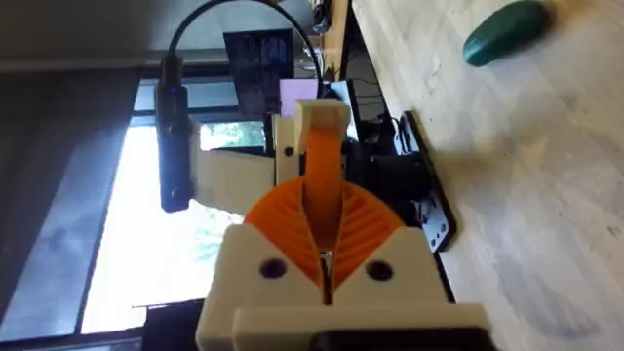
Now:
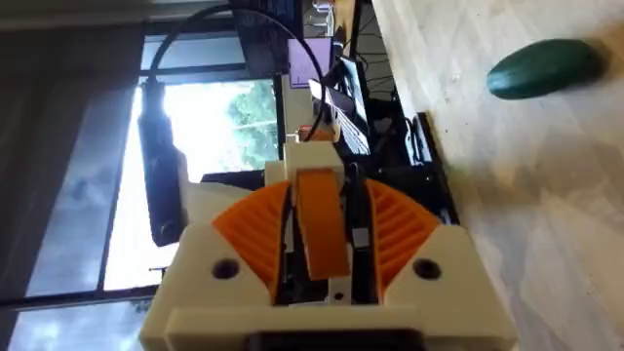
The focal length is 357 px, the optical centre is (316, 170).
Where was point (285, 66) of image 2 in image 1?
[276, 106]
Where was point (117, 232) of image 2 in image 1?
[99, 272]
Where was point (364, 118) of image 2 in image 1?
[354, 136]
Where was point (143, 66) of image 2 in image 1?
[136, 107]
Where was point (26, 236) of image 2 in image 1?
[1, 277]
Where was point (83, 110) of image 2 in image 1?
[73, 149]
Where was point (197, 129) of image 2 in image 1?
hidden
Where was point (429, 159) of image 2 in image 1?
[416, 149]
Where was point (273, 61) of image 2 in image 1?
[264, 102]
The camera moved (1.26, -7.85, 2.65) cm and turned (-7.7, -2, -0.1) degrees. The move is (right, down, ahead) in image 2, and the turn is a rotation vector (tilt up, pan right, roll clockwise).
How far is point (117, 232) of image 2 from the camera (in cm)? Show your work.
Match in image 1: (99, 272)
Lens distortion: small
With the camera's turn undone = (99, 272) rotated by (7.7, 2, 0.1) degrees = (121, 220)
Shift in y = 220 − 232 = -12 px
Pixels from centre = 220 − 170 = 50 px
Depth = (focal length × move down − pixels from centre × move ahead) / shift = (357 × (-7.85) − 50 × 2.65) / (-12) = (-2802.45 − 132.5) / (-12) = -2934.95 / (-12) = 244.6 cm
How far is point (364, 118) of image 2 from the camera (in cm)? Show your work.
Match in image 1: (354, 136)
Lens distortion: small
With the camera's turn undone = (354, 136) rotated by (7.7, 2, 0.1) degrees = (368, 86)
Shift in y = 86 − 118 = -32 px
Pixels from centre = 86 − 170 = -84 px
Depth = (focal length × move down − pixels from centre × move ahead) / shift = (357 × (-7.85) − (-84) × 2.65) / (-32) = (-2802.45 − (-222.6)) / (-32) = -2579.85 / (-32) = 80.6 cm
